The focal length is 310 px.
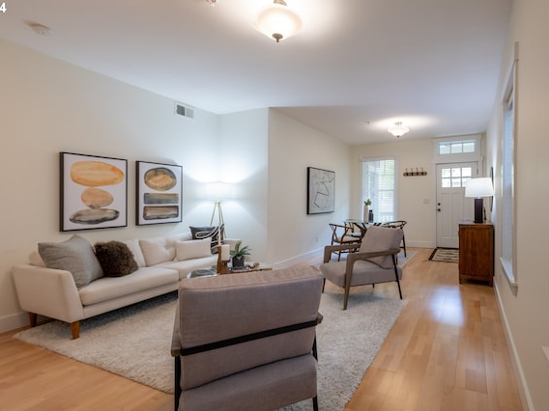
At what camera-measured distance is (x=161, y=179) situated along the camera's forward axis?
4.64 meters

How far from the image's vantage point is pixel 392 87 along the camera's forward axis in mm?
4360

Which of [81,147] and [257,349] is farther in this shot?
[81,147]

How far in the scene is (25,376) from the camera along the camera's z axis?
7.43 ft

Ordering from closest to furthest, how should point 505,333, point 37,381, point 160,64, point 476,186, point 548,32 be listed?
point 548,32 < point 37,381 < point 505,333 < point 160,64 < point 476,186

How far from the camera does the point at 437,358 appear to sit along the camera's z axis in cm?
250

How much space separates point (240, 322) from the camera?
56.6 inches

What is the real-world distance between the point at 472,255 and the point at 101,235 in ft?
16.8

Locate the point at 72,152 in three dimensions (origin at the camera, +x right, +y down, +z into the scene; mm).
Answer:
(-2322, -604, 3577)

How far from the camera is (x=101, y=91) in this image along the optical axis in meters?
3.91

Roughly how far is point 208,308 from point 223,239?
156 inches

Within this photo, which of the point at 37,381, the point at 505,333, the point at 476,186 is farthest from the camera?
the point at 476,186

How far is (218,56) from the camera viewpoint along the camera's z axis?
345 centimetres

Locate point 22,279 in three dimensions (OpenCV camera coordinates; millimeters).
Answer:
(-2437, 715, 3016)

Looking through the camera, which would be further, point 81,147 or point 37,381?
point 81,147

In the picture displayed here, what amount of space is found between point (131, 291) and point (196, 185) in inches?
94.3

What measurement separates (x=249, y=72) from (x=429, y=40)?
1.99 meters

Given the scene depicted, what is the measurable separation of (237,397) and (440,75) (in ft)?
13.9

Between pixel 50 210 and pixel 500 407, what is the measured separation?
4271 mm

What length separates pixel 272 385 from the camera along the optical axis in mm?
1539

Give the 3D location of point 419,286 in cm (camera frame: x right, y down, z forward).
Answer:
(211, 117, 457)

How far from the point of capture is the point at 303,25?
2.86 metres
